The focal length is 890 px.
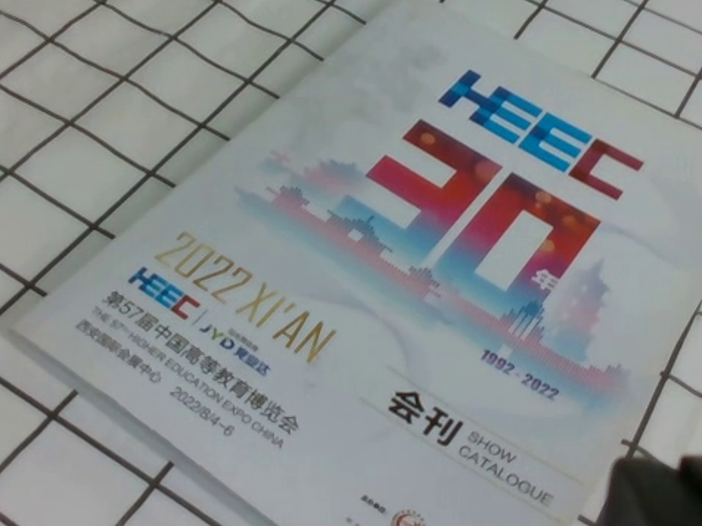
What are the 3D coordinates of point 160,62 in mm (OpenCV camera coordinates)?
(-98, -103, 461)

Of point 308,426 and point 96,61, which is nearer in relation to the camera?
point 308,426

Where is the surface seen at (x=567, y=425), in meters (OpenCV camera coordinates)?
(0.083, 0.063, 0.349)

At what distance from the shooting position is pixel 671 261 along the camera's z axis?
1.343 ft

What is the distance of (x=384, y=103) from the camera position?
446 millimetres

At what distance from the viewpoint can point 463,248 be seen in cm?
39.5

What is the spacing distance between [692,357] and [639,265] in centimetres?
4.5

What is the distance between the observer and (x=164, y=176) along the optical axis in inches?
16.41

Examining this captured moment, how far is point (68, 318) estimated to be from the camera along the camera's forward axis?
0.35 m

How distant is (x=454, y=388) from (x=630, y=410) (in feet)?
0.23

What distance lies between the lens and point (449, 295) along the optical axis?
1.242 ft

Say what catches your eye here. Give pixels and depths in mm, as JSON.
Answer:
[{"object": "book", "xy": [407, 295], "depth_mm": 376}]

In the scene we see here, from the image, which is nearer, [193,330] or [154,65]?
[193,330]

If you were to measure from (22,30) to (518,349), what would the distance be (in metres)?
0.30

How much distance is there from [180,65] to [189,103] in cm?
2.8

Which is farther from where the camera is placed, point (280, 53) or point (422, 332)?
point (280, 53)

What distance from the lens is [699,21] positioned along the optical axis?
0.54 meters

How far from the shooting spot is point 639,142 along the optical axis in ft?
1.49
